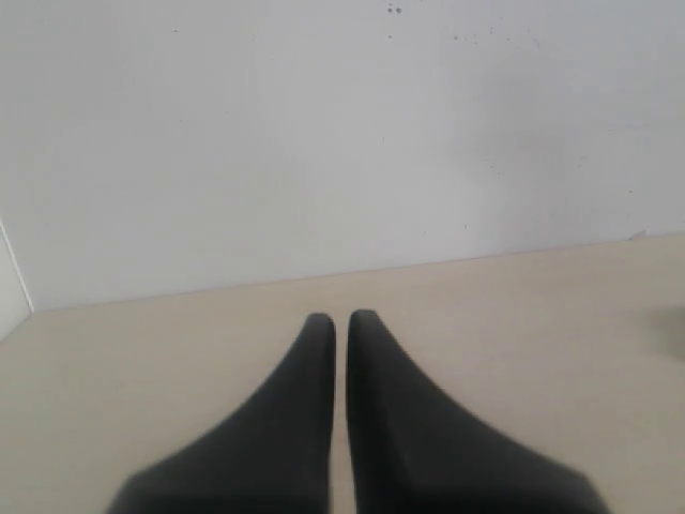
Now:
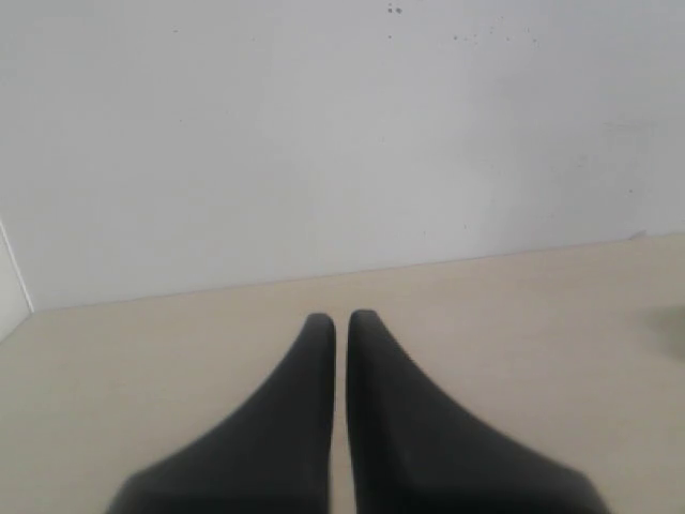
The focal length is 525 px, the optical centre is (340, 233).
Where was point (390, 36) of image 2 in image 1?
[389, 37]
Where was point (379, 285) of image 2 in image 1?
[379, 285]
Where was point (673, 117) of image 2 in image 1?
[673, 117]
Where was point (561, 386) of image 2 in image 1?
[560, 386]
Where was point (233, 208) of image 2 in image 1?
[233, 208]
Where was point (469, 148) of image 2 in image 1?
[468, 148]
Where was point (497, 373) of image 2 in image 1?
[496, 373]
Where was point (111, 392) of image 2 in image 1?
[111, 392]
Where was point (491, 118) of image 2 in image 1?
[491, 118]
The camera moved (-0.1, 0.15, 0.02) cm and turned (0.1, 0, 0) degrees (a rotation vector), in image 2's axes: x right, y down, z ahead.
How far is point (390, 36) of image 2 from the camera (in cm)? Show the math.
Same point in image 1: (389, 37)
Lens distortion: small
With the camera's turn undone = (389, 37) rotated by (-0.1, 0, 0) degrees = (389, 38)
Shift in y = 38 - 36 = 2 px, too small to triangulate
Depth ~ 60.6 cm
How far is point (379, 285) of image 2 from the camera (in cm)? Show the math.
Same point in image 1: (379, 285)
Lens distortion: small
With the camera's turn undone = (379, 285) rotated by (-0.1, 0, 0) degrees = (379, 286)
Shift in y = 286 - 285 = 1 px, too small to triangulate
Depth ~ 67.1 cm
